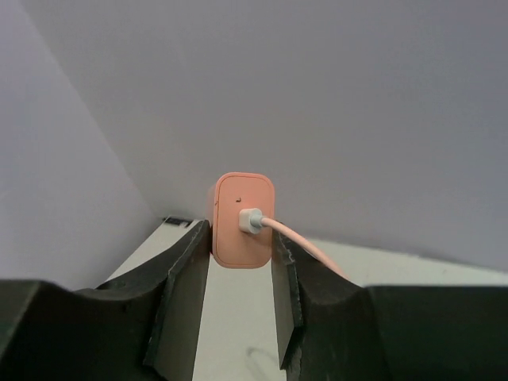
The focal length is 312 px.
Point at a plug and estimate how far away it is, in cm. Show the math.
Location: (242, 226)
Edge pixels: (251, 209), (251, 233)
Size in pixels = 233 - 209 = 24 px
Real size ≈ 1.1 cm
Depth = focal length * real size / size in pixels = 312 * 1.1 / 24 = 14.3 cm
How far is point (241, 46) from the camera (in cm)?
52.0
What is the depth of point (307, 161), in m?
0.60
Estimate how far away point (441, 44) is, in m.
0.38
